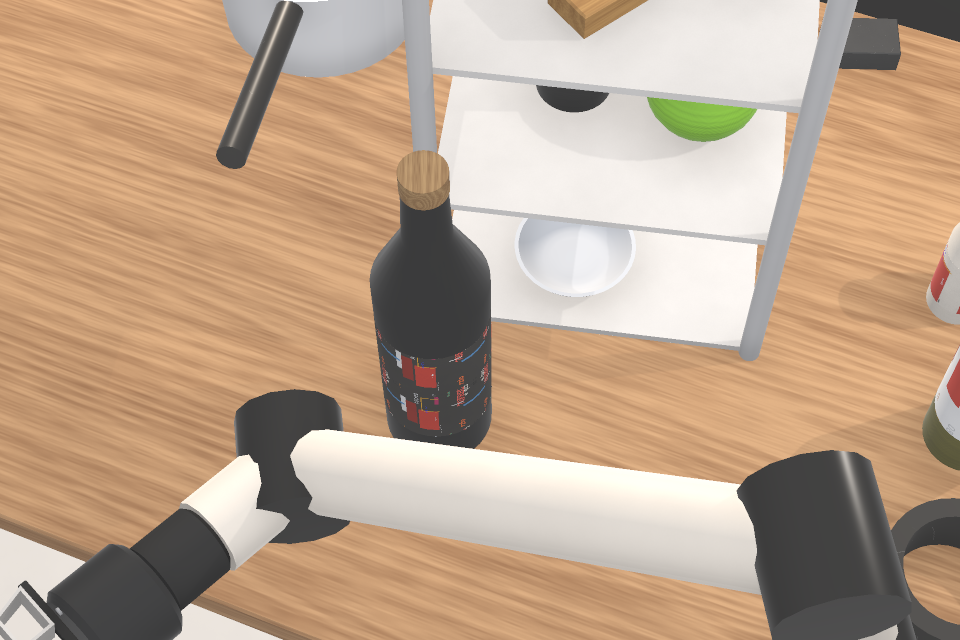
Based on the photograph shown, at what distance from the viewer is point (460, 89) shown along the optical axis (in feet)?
3.813

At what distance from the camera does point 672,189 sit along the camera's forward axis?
3.666ft

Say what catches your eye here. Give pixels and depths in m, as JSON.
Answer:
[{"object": "box", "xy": [872, 45], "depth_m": 1.342}]

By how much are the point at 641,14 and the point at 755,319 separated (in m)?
0.263

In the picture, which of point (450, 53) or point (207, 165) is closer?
point (450, 53)

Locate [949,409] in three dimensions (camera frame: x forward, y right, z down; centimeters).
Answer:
(112.8, 31.9, 6.1)

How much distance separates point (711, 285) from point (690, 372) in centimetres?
7.4

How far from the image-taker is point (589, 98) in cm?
113.7

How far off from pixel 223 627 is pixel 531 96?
1.022 metres

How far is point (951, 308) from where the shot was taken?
1.218 m

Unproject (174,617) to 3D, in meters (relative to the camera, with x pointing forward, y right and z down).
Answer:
(0.967, -0.178, 0.173)

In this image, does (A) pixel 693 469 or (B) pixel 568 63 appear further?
(A) pixel 693 469

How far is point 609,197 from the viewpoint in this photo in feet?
3.657

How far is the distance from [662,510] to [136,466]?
1.579ft

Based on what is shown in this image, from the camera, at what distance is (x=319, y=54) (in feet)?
4.369

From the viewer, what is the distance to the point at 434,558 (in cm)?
114.4

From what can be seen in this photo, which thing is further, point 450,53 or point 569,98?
point 569,98

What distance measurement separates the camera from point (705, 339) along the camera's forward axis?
122.3cm
